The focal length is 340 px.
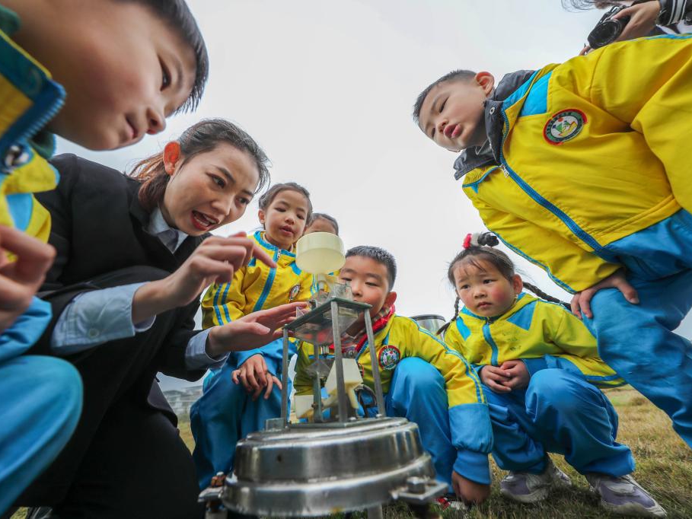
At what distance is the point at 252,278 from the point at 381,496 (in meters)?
1.17

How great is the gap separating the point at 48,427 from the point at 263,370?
0.66m

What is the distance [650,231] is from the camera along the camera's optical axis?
3.24 ft

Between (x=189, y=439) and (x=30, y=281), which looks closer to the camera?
(x=30, y=281)

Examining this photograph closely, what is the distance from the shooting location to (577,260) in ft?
3.87

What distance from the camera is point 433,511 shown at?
19.8 inches

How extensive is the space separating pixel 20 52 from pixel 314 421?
0.68 m

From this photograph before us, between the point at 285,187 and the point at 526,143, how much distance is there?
45.1 inches

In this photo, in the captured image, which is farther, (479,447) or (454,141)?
(454,141)

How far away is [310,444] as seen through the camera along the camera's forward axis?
0.44 m

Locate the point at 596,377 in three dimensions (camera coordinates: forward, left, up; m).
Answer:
(1.29, -0.92, -0.43)

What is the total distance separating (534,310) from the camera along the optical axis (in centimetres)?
151

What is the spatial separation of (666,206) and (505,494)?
1058 mm

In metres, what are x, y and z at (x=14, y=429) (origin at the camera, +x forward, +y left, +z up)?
(0.41, 0.42, -0.21)

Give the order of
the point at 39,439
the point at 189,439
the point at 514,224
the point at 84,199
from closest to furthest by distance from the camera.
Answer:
the point at 39,439 < the point at 84,199 < the point at 514,224 < the point at 189,439

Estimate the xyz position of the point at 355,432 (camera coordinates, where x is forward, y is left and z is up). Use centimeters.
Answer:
(46, -1, -24)

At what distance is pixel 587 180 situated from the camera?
107 cm

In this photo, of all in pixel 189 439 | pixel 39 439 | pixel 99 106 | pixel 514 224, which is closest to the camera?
pixel 39 439

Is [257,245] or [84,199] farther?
[84,199]

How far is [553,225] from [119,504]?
4.99ft

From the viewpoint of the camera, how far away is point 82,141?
0.57 meters

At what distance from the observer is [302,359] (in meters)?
1.42

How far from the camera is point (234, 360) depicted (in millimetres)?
1203
